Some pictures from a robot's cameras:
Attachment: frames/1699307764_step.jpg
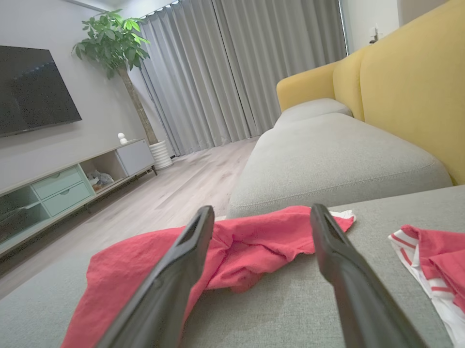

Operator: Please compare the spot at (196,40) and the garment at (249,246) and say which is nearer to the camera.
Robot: The garment at (249,246).
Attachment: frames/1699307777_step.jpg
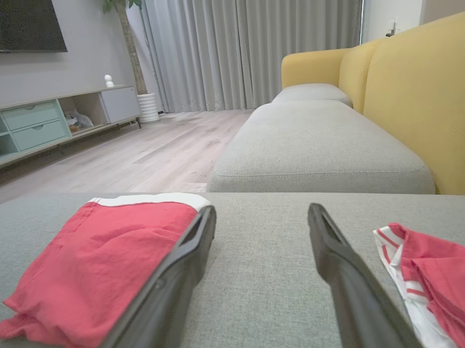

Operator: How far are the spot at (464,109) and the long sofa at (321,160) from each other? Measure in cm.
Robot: 30.7 centimeters.
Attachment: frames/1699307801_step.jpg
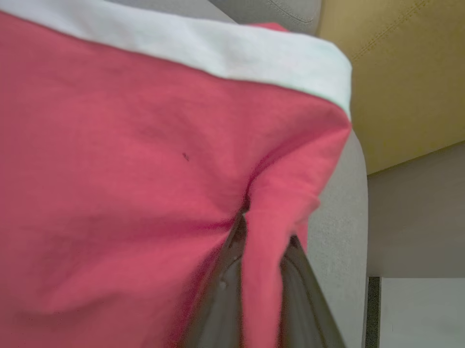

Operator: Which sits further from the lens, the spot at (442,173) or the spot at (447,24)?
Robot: The spot at (442,173).
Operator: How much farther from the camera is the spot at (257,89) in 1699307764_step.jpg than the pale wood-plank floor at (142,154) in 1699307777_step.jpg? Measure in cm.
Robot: 153.8 centimeters.
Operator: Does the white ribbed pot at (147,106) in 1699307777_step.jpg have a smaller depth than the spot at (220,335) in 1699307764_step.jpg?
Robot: No.
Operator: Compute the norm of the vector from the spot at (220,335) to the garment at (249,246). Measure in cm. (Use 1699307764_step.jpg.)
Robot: 9.3 centimeters.
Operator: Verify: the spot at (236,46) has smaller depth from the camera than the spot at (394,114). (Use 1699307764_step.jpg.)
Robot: No.
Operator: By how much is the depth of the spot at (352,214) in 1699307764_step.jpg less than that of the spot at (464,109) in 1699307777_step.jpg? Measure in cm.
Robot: 13.0 centimeters.
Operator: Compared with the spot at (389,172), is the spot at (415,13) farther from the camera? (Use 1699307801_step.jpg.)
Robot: No.
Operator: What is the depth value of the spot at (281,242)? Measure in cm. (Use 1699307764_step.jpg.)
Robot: 27.2 centimeters.
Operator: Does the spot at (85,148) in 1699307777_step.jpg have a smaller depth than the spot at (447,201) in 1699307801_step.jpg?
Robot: No.
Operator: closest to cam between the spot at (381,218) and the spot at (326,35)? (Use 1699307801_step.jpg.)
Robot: The spot at (326,35).
